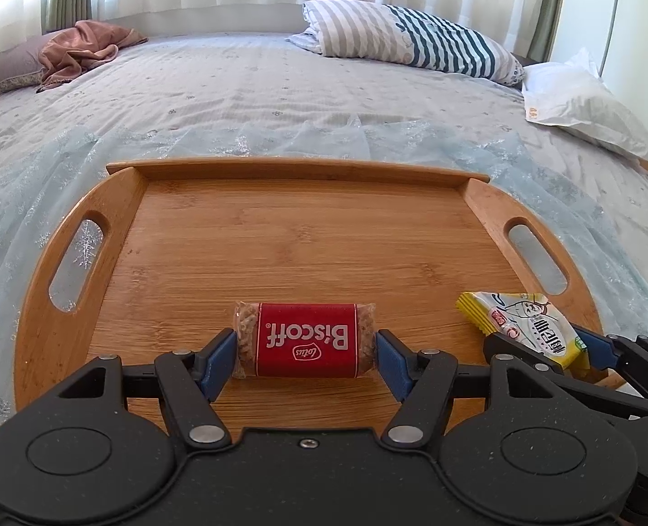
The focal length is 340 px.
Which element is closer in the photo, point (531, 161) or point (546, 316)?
point (546, 316)

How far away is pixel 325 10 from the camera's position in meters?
0.90

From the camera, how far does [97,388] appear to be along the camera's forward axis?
0.254ft

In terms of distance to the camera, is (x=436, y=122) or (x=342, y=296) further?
(x=436, y=122)

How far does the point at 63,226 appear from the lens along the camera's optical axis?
165mm

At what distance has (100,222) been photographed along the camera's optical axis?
202 millimetres

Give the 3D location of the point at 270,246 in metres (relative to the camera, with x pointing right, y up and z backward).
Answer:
(-0.036, 0.011, -0.226)

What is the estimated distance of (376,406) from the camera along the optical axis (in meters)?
0.15

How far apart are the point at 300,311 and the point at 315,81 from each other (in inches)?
23.69

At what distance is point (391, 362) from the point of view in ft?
0.39

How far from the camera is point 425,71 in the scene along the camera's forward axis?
0.94 metres

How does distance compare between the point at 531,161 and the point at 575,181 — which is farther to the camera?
the point at 575,181

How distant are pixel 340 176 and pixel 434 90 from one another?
0.61 metres

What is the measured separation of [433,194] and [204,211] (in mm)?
205

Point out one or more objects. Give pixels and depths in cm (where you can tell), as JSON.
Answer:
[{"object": "red Biscoff biscuit pack", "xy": [304, 339], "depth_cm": 14.2}, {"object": "wooden tray", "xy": [310, 240], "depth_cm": 23.6}, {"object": "pink cloth", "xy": [79, 50]}, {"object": "striped pillow", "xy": [406, 43], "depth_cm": 92.3}, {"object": "white pillow", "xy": [583, 100], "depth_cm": 64.6}, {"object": "pale blue sheer cloth", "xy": [2, 194]}]

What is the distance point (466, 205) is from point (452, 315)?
0.470ft

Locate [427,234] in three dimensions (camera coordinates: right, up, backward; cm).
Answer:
(8.2, 2.2, -25.9)

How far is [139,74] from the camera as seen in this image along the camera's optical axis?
599 mm
